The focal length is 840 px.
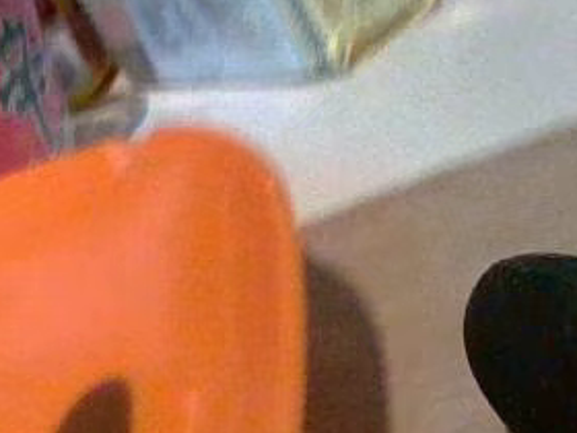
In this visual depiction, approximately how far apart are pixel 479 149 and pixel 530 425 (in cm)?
13.9

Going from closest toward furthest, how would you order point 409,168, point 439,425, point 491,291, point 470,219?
point 491,291
point 439,425
point 470,219
point 409,168

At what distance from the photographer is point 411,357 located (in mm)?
161

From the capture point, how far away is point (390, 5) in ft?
1.08

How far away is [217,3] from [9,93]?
8.9 cm

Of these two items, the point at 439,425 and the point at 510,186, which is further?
the point at 510,186

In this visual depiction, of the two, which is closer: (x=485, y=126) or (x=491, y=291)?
(x=491, y=291)

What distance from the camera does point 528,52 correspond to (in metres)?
0.27

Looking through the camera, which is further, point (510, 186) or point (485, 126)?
point (485, 126)

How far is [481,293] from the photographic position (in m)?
0.10

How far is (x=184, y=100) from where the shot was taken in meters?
0.36

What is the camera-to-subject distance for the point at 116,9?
0.36 metres

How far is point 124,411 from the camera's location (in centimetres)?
14.6

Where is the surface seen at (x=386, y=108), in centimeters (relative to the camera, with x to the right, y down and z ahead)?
(3.1, -3.5, 27.7)

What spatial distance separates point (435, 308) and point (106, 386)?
6.7 centimetres

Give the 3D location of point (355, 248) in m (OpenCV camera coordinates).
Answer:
(0.015, 0.008, 0.203)

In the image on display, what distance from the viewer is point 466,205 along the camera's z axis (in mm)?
203

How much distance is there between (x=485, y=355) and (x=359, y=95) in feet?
0.65

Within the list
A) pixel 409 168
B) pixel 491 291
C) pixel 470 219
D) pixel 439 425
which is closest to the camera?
pixel 491 291

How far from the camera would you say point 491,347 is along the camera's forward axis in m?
0.10

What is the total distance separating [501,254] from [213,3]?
0.18m

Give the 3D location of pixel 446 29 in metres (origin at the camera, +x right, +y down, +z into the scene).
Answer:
(0.057, -0.068, 0.318)

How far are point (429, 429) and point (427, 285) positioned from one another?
0.04 meters
